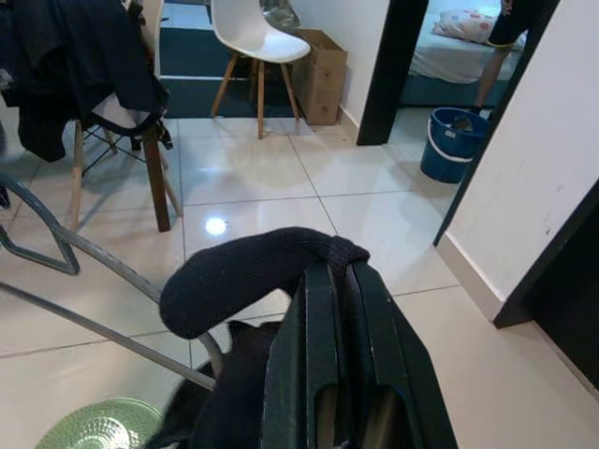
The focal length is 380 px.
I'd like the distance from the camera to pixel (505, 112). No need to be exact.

93 cm

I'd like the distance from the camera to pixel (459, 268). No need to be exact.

110 cm

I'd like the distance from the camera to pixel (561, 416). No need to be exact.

83 cm

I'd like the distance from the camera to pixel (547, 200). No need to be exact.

85 cm

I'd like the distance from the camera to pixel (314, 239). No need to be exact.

10 cm

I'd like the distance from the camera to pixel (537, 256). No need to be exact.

88 cm

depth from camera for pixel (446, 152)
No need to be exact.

141 cm

